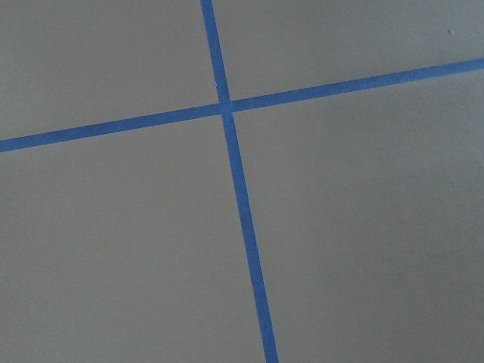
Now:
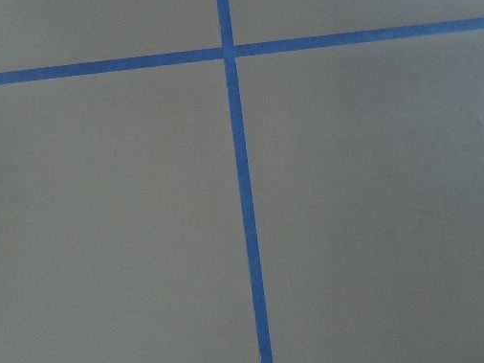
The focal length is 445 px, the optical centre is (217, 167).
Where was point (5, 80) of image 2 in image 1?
[6, 148]
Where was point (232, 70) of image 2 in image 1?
[230, 125]
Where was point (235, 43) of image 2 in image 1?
[232, 99]
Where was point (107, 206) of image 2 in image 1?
[112, 268]
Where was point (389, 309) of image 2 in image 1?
[405, 358]
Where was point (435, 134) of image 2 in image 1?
[436, 176]
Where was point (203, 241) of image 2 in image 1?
[211, 299]
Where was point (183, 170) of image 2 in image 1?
[187, 228]
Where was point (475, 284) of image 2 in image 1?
out of view
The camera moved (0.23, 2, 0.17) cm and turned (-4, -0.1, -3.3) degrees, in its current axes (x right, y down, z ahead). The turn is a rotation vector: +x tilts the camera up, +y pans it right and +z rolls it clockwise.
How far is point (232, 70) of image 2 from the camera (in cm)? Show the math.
Match in image 1: (230, 125)
Lens distortion: small
With the camera's turn undone = (230, 125) rotated by (4, 0.1, 3.3) degrees = (234, 94)
Disparity in y = 94 - 70 = 24 px
Pixels from centre = 94 - 167 = -73 px
Depth = (focal length × move down - pixels from centre × move ahead) / disparity = (445 × 2 - (-73) × 0.17) / 24 = (890 - (-12.41)) / 24 = 902.41 / 24 = 37.6 cm
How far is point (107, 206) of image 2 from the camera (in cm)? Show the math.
Match in image 1: (112, 268)
Lens distortion: small
With the camera's turn undone = (112, 268) rotated by (4, 0.1, 3.3) degrees = (109, 230)
Disparity in y = 230 - 206 = 24 px
Pixels from centre = 230 - 167 = 63 px
Depth = (focal length × move down - pixels from centre × move ahead) / disparity = (445 × 2 - 63 × 0.17) / 24 = (890 - 10.71) / 24 = 879.29 / 24 = 36.6 cm
